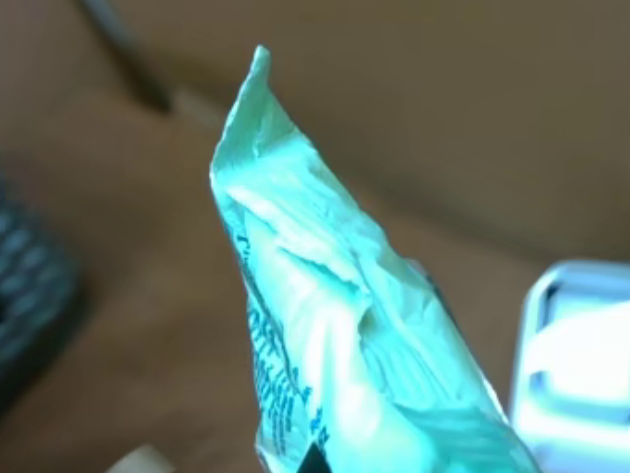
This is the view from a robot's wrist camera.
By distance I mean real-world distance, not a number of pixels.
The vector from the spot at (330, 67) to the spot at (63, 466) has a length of 38.4 centimeters.
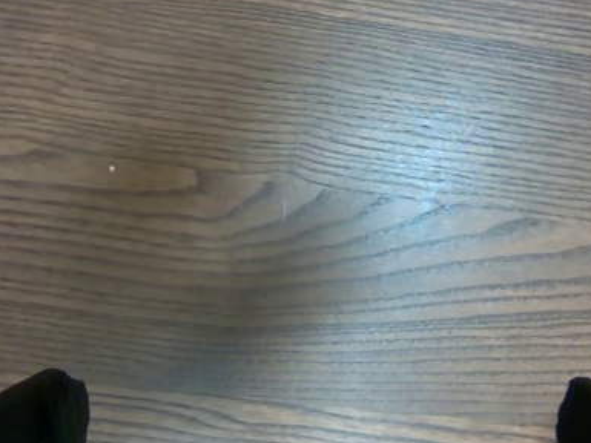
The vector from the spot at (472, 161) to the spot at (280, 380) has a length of 15.9 centimeters.
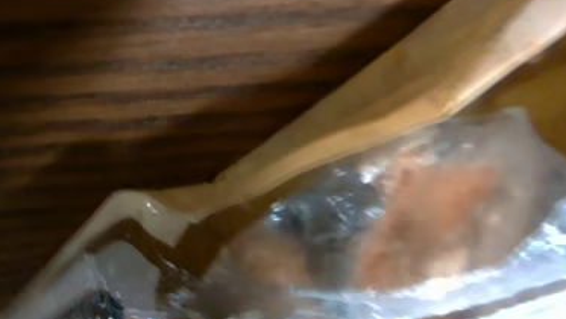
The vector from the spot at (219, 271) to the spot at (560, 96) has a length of 6.1 centimeters.
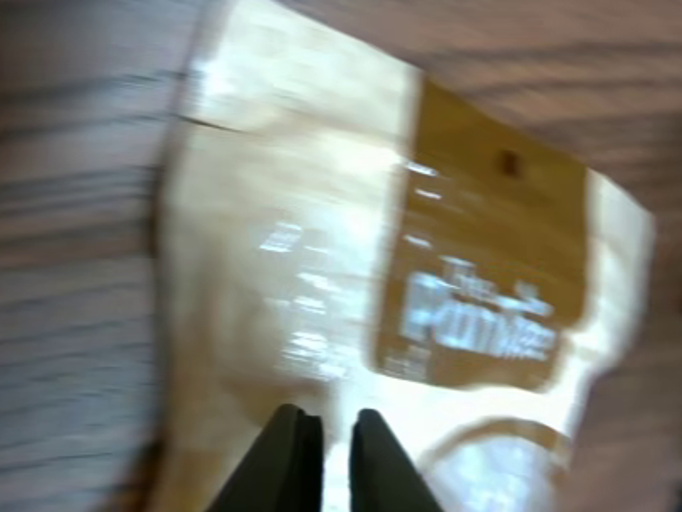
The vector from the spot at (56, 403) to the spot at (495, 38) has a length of 13.1 centimeters.
